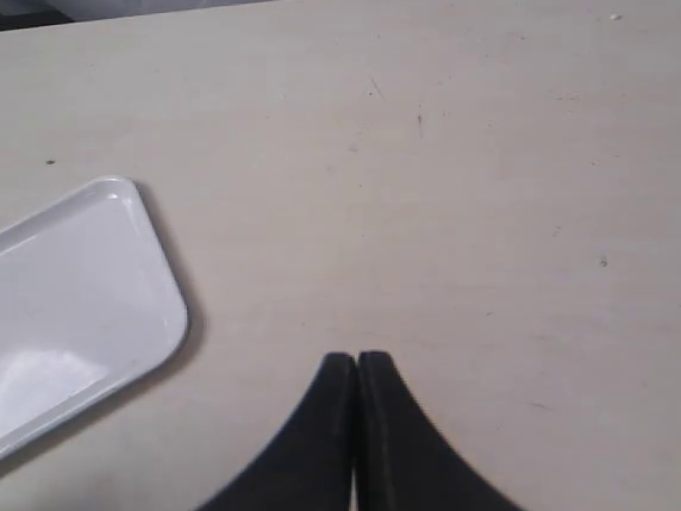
Would moving the gripper 100 mm in its pointing direction leave it still before the tray at pixel 66,311?

Yep.

